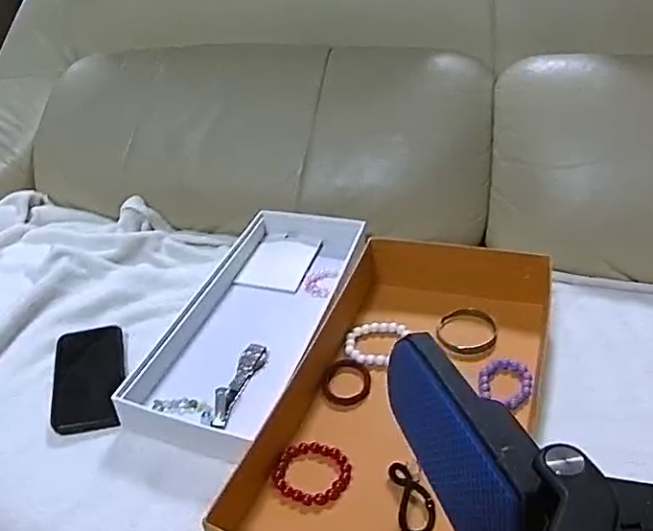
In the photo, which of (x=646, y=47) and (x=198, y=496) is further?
(x=646, y=47)

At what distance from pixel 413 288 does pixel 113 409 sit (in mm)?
335

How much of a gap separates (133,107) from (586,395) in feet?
2.393

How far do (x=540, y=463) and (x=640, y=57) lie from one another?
0.760m

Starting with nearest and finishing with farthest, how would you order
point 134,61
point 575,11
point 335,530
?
point 335,530
point 575,11
point 134,61

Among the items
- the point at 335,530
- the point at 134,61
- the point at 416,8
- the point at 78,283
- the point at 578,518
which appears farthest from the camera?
the point at 134,61

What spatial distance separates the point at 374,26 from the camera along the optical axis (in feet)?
2.679

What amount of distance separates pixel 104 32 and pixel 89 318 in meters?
0.600

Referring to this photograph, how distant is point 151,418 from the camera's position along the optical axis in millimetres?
471

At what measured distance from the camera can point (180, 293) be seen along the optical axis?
0.669m

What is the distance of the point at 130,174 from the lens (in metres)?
0.819

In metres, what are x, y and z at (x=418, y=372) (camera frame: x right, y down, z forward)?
(0.018, 0.020, 0.112)

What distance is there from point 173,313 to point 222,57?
0.425 meters

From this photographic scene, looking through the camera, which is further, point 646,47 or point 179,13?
point 179,13

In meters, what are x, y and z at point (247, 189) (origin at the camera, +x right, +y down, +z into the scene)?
(-0.103, -0.100, 0.767)

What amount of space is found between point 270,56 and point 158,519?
650 millimetres

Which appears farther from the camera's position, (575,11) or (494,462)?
(575,11)

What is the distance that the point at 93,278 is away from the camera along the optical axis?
676 millimetres

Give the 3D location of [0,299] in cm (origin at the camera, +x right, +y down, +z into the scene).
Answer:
(-37.8, 5.0, 62.0)

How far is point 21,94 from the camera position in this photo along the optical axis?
95.5 centimetres

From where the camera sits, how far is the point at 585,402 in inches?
19.44

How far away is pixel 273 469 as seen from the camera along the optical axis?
1.515 feet

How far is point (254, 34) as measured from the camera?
86.4cm
